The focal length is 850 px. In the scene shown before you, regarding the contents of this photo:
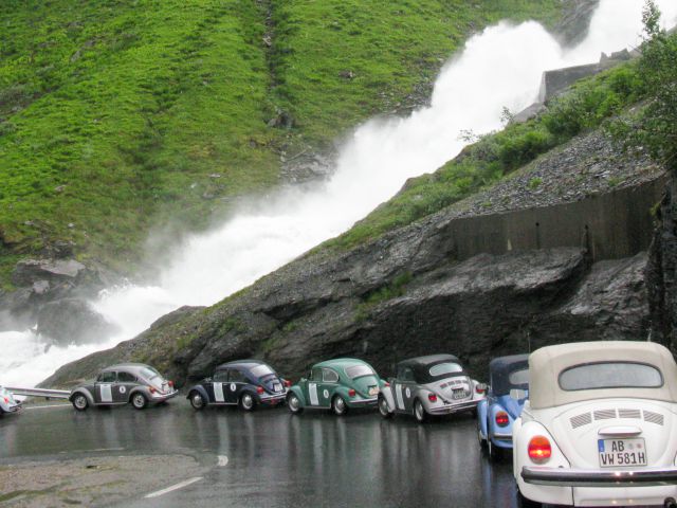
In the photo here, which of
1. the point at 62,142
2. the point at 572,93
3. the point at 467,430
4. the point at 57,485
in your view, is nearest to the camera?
the point at 57,485

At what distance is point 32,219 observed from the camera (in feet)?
196

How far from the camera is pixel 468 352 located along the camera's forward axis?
21953mm

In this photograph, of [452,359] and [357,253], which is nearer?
[452,359]

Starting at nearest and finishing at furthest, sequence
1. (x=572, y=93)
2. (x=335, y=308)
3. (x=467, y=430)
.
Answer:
(x=467, y=430) < (x=335, y=308) < (x=572, y=93)

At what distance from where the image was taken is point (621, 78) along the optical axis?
105ft

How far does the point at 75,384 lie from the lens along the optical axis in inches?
1348

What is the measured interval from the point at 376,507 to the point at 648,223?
1140 centimetres

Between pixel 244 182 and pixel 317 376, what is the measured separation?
150ft

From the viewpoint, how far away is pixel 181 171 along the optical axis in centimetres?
6844

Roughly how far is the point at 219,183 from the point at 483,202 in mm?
42679

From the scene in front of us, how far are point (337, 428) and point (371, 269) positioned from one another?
28.9 ft

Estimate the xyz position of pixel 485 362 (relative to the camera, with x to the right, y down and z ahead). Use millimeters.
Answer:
(3703, 2741, 21516)

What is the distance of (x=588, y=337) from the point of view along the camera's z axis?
1875cm

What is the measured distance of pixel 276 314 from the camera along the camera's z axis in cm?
2806

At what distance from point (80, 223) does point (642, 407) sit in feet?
184

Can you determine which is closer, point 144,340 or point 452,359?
point 452,359

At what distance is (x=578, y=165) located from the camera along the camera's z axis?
24.6 metres

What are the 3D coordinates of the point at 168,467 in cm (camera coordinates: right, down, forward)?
(-292, 367, 1465)

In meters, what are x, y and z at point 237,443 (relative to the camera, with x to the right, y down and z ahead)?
(-2.04, 3.84, 17.20)

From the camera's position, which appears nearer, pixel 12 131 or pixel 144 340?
pixel 144 340

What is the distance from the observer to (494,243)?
23.4 m

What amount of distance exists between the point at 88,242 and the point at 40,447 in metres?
40.6
